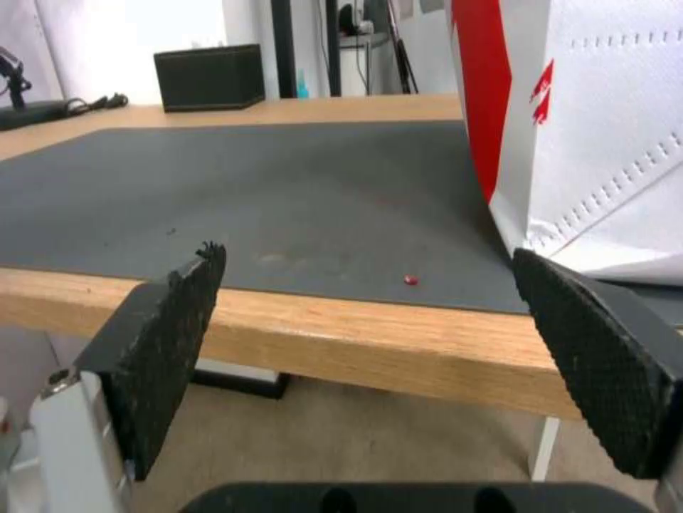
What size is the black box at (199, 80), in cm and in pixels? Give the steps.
Real size ≈ 23.0 cm
Edges: (159, 84), (263, 74)
Apparent size = √((263 − 159)² + (84 − 74)²) = 104 px
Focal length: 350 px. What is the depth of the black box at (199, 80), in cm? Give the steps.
Distance from the camera = focal length × real size ÷ apparent size = 350 × 23.0 ÷ 104 = 77.4 cm
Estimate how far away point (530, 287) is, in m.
0.120
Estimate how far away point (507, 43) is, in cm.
20.9
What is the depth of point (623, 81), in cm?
18.3
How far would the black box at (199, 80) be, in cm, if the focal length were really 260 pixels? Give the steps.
Distance from the camera = focal length × real size ÷ apparent size = 260 × 23.0 ÷ 104 = 57.5 cm
